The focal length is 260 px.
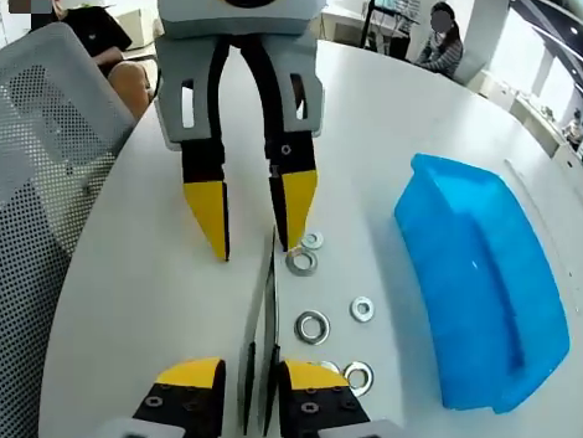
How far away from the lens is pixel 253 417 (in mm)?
97

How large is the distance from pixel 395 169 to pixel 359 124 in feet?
0.253

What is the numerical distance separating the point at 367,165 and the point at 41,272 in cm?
28.6

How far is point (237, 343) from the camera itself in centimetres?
12.0

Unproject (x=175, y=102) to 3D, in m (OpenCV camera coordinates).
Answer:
(-0.056, -0.060, 0.113)

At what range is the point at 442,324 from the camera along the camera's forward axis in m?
0.131

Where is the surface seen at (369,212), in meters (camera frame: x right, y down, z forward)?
(0.059, -0.005, 0.194)

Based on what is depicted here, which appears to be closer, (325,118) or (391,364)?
(391,364)

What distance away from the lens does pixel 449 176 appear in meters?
0.177

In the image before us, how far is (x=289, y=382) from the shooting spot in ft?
0.272

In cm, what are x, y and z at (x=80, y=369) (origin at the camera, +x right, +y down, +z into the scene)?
(-11.1, 7.9, 8.8)

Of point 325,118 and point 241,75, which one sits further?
point 241,75

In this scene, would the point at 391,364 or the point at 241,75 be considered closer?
the point at 391,364

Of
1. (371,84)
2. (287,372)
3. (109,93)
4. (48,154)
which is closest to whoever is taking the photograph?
(287,372)

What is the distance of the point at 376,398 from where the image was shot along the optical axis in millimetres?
111

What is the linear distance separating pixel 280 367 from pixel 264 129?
12.0 centimetres

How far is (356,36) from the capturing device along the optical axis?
6.824ft

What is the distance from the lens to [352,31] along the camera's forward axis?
6.731 ft

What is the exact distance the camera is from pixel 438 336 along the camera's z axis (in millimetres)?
132

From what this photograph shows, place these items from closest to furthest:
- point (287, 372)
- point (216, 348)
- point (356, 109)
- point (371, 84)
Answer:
point (287, 372), point (216, 348), point (356, 109), point (371, 84)

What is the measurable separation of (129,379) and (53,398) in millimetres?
55

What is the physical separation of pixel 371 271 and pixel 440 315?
55 mm

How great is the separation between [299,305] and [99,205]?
160 millimetres
